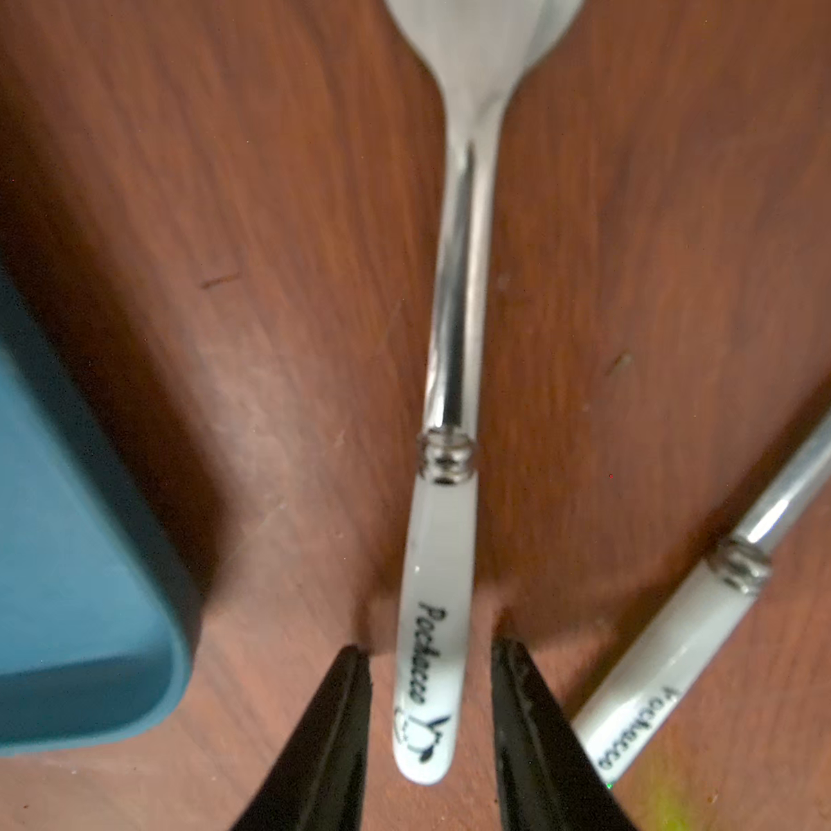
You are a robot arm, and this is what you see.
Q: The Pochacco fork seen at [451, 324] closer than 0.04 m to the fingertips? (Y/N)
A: N
